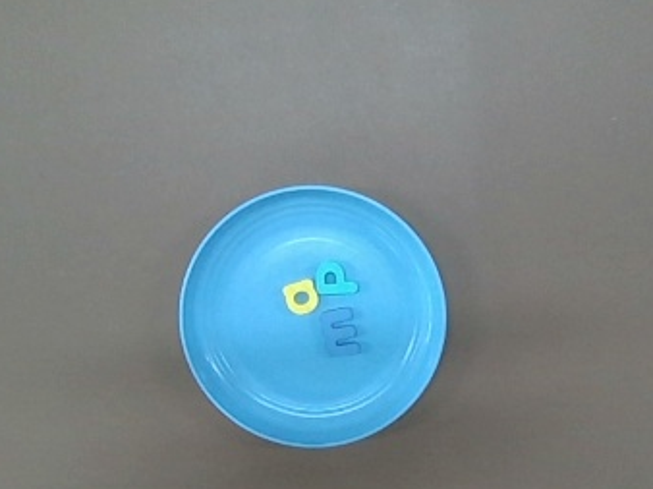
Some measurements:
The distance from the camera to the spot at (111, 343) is 0.580 meters.
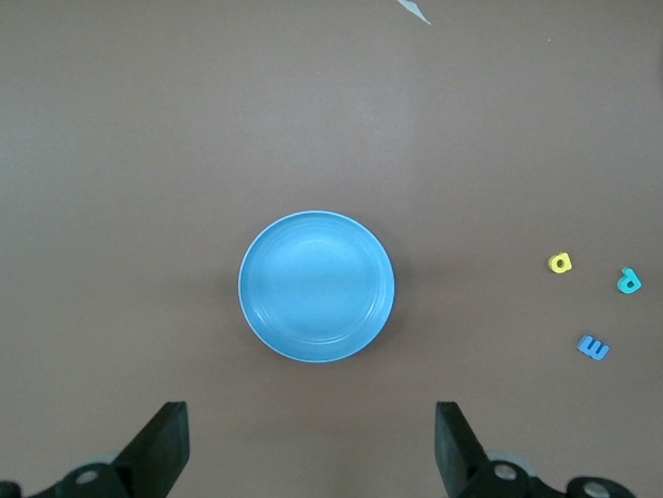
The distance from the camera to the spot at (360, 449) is 0.586 meters.
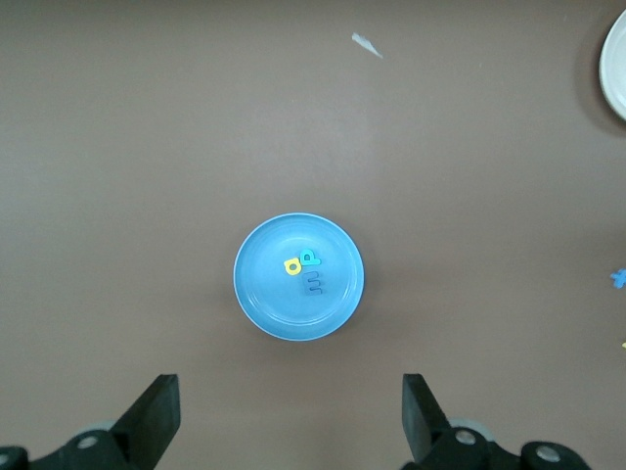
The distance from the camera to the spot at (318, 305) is 0.592 meters.
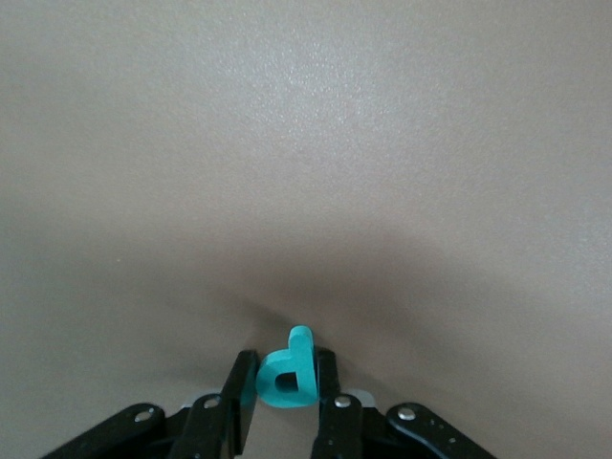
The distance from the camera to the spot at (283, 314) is 0.153 meters.
